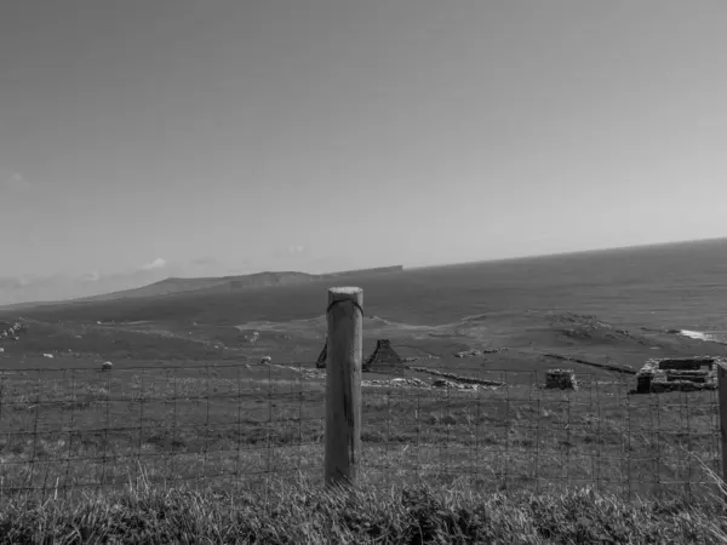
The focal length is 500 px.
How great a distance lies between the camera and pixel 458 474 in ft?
25.5

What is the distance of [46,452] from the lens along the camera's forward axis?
955 centimetres

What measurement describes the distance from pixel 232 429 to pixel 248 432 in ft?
1.95

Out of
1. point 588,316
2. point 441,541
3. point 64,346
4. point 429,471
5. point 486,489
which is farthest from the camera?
point 588,316

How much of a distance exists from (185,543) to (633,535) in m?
3.33

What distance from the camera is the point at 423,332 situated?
203ft

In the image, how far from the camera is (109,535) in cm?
381

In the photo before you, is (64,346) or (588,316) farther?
(588,316)

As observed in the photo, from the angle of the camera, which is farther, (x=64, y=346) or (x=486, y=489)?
(x=64, y=346)

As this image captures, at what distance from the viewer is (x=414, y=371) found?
1390 inches

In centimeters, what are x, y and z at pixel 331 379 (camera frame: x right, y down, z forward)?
(-30, 100, 462)

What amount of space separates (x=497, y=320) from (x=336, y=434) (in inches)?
2663

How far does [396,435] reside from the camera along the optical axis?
444 inches

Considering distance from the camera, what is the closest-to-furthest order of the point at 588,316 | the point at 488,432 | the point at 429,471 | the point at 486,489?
the point at 486,489 → the point at 429,471 → the point at 488,432 → the point at 588,316

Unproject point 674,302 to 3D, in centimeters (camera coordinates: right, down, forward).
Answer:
(4824, 461, 7700)

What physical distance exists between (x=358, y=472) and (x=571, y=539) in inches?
73.2

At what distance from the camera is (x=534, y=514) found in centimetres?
400

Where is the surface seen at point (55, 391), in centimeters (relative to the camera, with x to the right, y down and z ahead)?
(-1040, 403, 1673)

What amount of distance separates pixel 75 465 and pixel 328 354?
6584 mm

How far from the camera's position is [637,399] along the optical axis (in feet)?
64.5

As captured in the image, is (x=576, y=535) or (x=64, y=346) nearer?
(x=576, y=535)

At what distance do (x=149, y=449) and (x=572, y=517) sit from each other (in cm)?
878

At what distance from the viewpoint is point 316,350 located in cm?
4822
